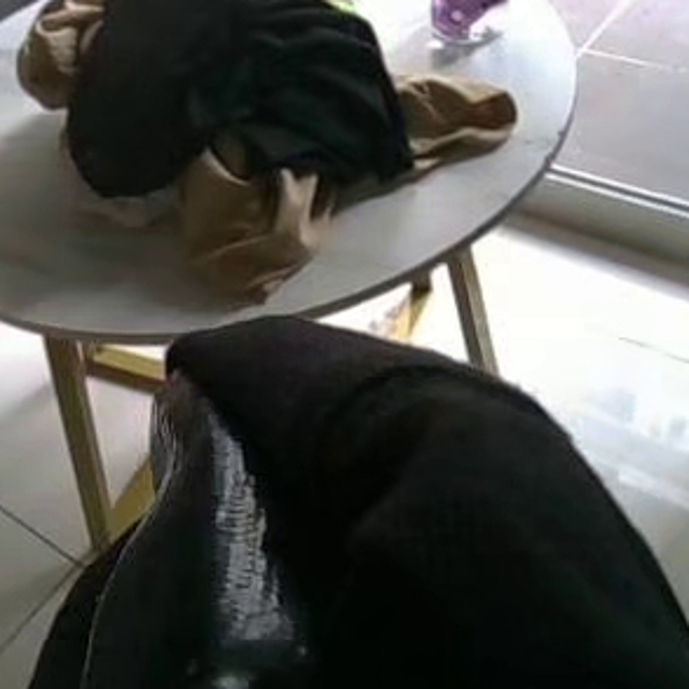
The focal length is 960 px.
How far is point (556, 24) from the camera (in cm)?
74.2
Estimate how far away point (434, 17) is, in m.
0.762
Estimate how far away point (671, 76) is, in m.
1.357
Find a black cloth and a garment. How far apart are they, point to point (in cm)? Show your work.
Black cloth: pixel (198, 57), depth ≈ 61.3 cm
Garment: pixel (265, 183), depth ≈ 59.7 cm
Difference across the image ≈ 9.3 cm
Depth difference = 61.3 - 59.7 = 1.6 cm
Distance = sqrt(difference across the image^2 + depth difference^2) = sqrt(9.3^2 + 1.6^2) = 9.4 cm
